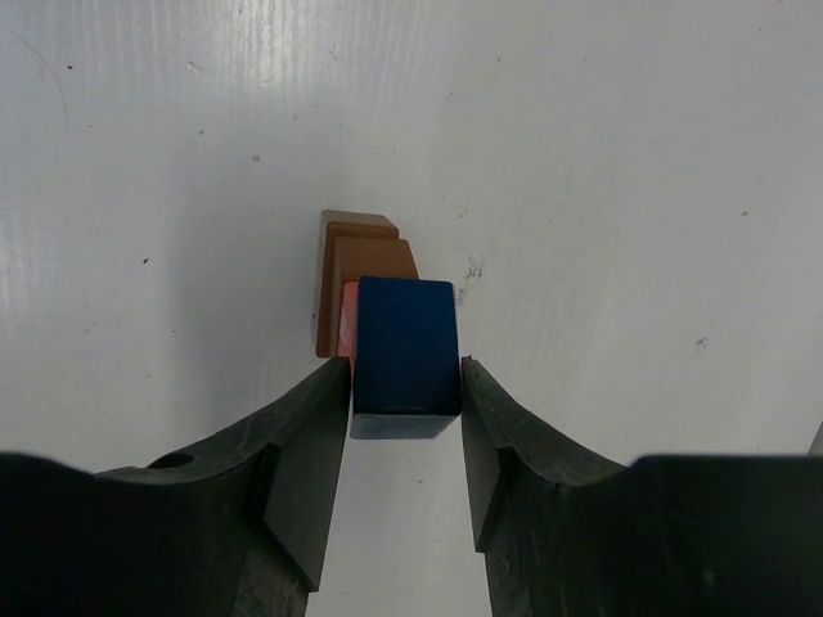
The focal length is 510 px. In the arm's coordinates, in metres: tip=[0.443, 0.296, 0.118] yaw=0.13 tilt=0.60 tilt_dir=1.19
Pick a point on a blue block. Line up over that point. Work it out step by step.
Blue block: pixel (406, 365)
Where the gripper would land: (403, 369)
Offset right in the picture ≈ 0.000 m
Offset up in the picture ≈ 0.005 m
Picture right, in the arm's axes = (cos(yaw), sin(yaw)) = (cos(0.13), sin(0.13)) = (0.992, 0.130)
Picture up, in the arm's axes = (-sin(yaw), cos(yaw)) = (-0.130, 0.992)
Move = offset right × picture right + offset up × picture up = 0.000 × (0.992, 0.130) + 0.005 × (-0.130, 0.992) = (-0.001, 0.005) m
Target = tip + move = (0.443, 0.296) + (-0.001, 0.005) = (0.442, 0.301) m
Length of the move = √((-0.001)² + 0.005²) = 0.005 m
Already lined up (within 0.02 m)? 0.005 < 0.02, so yes
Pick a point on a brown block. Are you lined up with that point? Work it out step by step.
Brown block: pixel (338, 224)
Where the gripper would land: (403, 369)
Offset right in the picture ≈ -0.005 m
Offset up in the picture ≈ 0.030 m
Picture right, in the arm's axes = (cos(yaw), sin(yaw)) = (cos(0.13), sin(0.13)) = (0.992, 0.130)
Picture up, in the arm's axes = (-sin(yaw), cos(yaw)) = (-0.130, 0.992)
Move = offset right × picture right + offset up × picture up = -0.005 × (0.992, 0.130) + 0.030 × (-0.130, 0.992) = (-0.009, 0.029) m
Target = tip + move = (0.443, 0.296) + (-0.009, 0.029) = (0.434, 0.325) m
Length of the move = √((-0.009)² + 0.029²) = 0.030 m
Lined up (within 0.02 m)? 0.030 ≥ 0.02, so no
